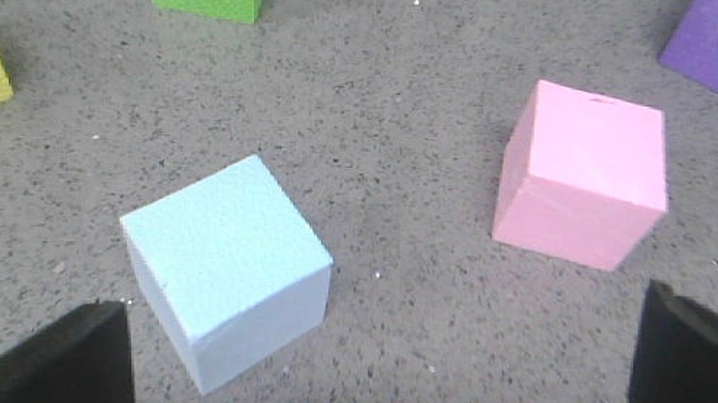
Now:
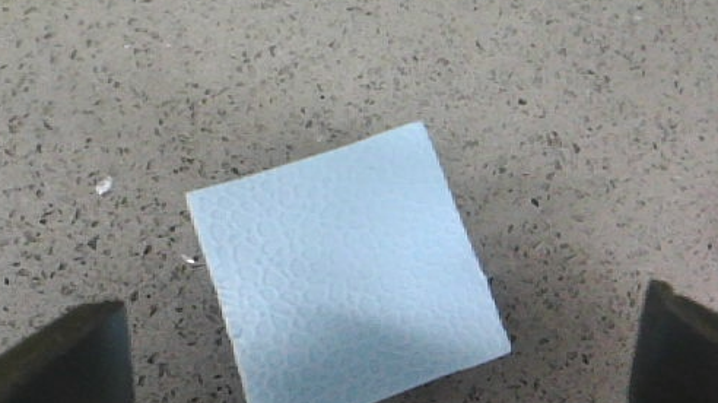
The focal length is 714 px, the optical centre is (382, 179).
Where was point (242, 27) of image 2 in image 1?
[139, 153]
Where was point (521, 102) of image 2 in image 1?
[335, 161]
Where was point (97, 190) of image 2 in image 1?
[55, 271]
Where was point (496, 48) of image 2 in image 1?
[312, 133]
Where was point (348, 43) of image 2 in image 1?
[212, 148]
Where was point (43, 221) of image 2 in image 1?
[20, 298]
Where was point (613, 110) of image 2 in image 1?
[395, 154]
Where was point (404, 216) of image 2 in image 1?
[255, 204]
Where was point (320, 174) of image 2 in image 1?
[199, 192]
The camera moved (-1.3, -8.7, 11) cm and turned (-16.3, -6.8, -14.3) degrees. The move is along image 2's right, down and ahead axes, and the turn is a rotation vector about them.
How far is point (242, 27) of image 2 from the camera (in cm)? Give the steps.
In image 1: (139, 153)
Lens distortion: small
Without the rotation = (139, 153) rotated by (16.3, 6.8, 14.3) degrees = (258, -104)
Disparity in y = -104 - 27 = -131 px
Pixels from centre = -104 - 179 = -283 px
Depth = (focal length * move down - pixels from centre * move ahead) / disparity = (714 * (-8.7) - (-283) * 11) / (-131) = (-6211.8 - (-3113)) / (-131) = -3098.8 / (-131) = 23.7 cm
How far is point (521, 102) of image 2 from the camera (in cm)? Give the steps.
In image 1: (335, 161)
Lens distortion: small
Without the rotation = (335, 161) rotated by (16.3, 6.8, 14.3) degrees = (452, -48)
Disparity in y = -48 - 102 = -150 px
Pixels from centre = -48 - 179 = -227 px
Depth = (focal length * move down - pixels from centre * move ahead) / disparity = (714 * (-8.7) - (-227) * 11) / (-150) = (-6211.8 - (-2497)) / (-150) = -3714.8 / (-150) = 24.8 cm
